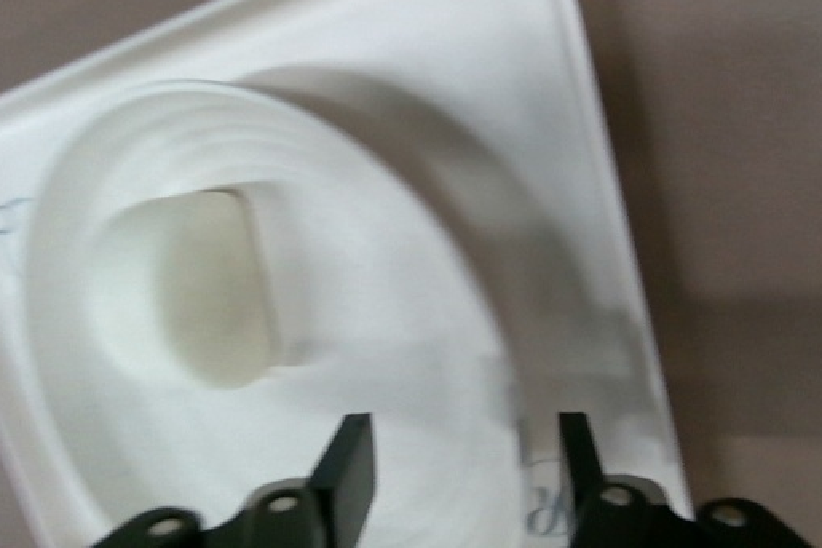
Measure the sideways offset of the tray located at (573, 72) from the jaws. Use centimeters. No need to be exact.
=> right by 3 cm
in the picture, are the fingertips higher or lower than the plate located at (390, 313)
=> lower
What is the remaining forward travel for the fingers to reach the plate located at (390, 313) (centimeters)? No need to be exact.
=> 4 cm
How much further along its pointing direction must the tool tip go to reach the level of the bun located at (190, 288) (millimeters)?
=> 24 mm
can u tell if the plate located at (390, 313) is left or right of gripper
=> left
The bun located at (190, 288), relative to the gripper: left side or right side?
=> left
